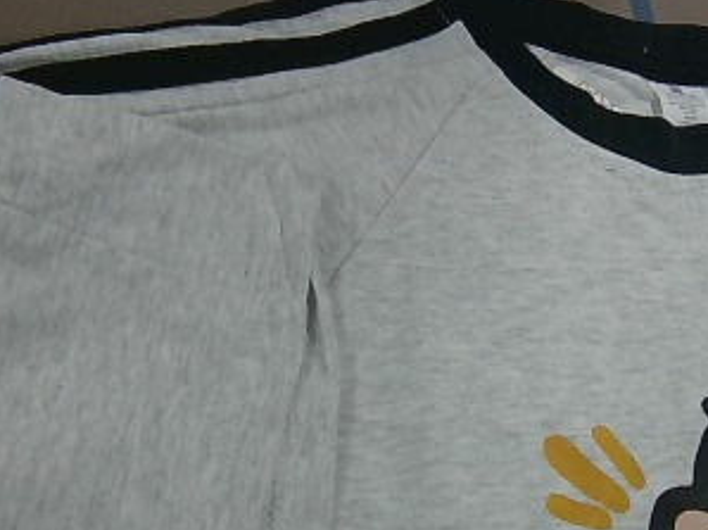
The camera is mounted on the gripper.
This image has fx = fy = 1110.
**Question:** Identify the one closer to the camera: the point at (471, 62) or the point at (200, 486). Tell me briefly.
**Answer:** I'd say the point at (200, 486).

**Question:** distance from camera to the point at (452, 369)? (in mm) Tell me briefly.
**Answer:** 333 millimeters from the camera.

**Question:** At what distance from the camera does the point at (79, 1) appear? (in mm) Tell me briefly.
**Answer:** About 360 millimeters.

